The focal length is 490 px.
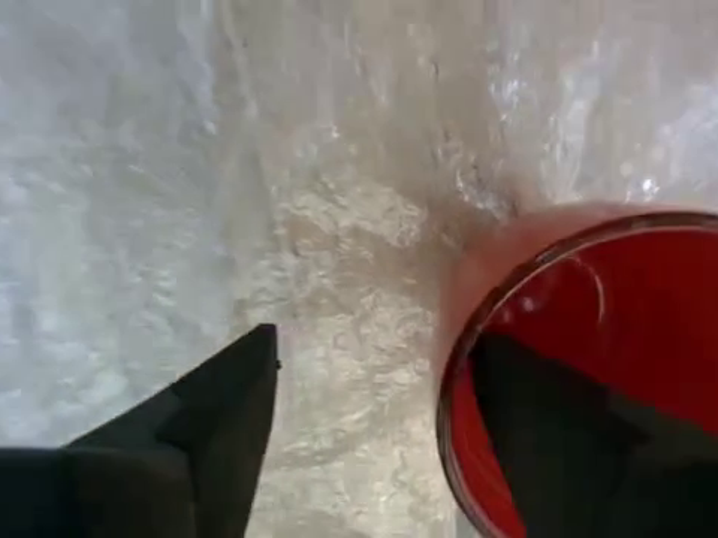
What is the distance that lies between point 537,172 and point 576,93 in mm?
31

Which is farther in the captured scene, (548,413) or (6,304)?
(6,304)

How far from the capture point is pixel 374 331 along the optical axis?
0.665ft

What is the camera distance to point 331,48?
0.180 m

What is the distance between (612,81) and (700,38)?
0.033m

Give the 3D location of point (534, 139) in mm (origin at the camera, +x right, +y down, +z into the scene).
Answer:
(66, -49, 186)

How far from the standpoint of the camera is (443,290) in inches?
7.82

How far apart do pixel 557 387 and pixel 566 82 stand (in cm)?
14.5

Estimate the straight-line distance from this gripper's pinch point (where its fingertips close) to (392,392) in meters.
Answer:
0.105

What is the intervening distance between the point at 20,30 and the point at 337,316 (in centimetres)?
16.4

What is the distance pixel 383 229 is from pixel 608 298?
3.26 inches

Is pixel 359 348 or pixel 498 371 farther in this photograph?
pixel 359 348

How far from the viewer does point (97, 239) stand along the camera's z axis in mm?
196

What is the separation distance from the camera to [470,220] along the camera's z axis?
0.192 m

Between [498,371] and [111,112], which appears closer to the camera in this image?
[498,371]

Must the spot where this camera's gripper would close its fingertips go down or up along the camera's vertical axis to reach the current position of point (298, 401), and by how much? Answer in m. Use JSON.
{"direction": "down", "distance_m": 0.039}

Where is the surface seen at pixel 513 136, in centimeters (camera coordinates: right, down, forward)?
(5.9, -5.0, 18.6)

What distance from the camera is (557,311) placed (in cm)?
16.7

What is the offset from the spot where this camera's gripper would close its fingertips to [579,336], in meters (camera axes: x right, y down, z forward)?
(0.068, 0.004, 0.057)

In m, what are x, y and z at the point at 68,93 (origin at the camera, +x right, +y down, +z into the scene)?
(-0.113, -0.068, 0.184)

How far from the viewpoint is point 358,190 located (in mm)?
191

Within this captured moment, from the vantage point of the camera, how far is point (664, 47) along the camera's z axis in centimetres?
17.8

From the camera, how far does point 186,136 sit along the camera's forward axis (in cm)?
18.7

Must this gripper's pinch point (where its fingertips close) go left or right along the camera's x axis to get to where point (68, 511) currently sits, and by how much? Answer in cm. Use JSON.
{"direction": "left", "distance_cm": 2.9}

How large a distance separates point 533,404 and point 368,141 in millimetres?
131
